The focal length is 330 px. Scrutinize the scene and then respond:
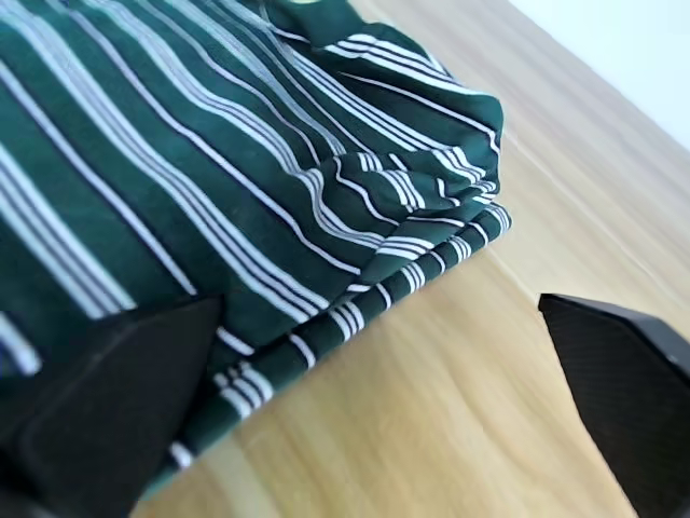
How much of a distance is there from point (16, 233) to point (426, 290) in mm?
142

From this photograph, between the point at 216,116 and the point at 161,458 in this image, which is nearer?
the point at 161,458

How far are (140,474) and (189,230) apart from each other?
0.242ft

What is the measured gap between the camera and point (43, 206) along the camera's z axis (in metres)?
0.10

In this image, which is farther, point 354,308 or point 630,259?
point 630,259

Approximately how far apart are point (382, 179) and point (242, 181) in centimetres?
6.1

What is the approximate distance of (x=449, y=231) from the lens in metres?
0.15

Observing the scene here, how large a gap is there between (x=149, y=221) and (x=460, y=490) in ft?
0.45

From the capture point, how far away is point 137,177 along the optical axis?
0.370 feet

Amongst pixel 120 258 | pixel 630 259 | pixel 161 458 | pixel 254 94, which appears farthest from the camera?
pixel 630 259

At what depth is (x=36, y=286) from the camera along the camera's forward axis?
0.295ft

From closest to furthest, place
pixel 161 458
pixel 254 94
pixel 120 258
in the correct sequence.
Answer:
1. pixel 161 458
2. pixel 120 258
3. pixel 254 94

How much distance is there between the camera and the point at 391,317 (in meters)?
0.13

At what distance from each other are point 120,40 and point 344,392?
0.17 m

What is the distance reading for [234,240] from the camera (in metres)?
0.11

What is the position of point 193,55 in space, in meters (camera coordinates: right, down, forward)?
(-0.073, -0.103, 0.151)

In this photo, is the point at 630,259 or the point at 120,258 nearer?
the point at 120,258

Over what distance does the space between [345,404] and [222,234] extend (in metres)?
0.07

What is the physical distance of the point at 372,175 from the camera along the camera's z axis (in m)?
0.15

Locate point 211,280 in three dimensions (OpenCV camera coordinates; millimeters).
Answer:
(-46, 1, 108)

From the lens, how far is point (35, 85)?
4.49 inches

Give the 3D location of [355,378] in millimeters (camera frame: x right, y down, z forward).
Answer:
(1, 36, 115)

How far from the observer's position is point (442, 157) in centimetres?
17.2
